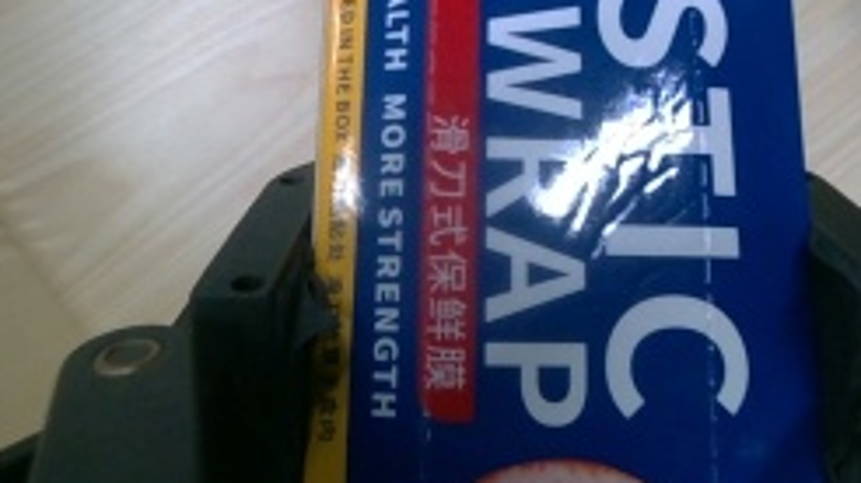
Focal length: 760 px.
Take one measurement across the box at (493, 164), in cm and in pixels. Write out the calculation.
True span ≈ 5.5 cm
Edge pixels: (320, 164), (799, 164)
Apparent span = 799 - 320 = 479 px
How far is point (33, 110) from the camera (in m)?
0.28
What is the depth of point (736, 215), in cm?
8.6
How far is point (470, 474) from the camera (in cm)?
7.7
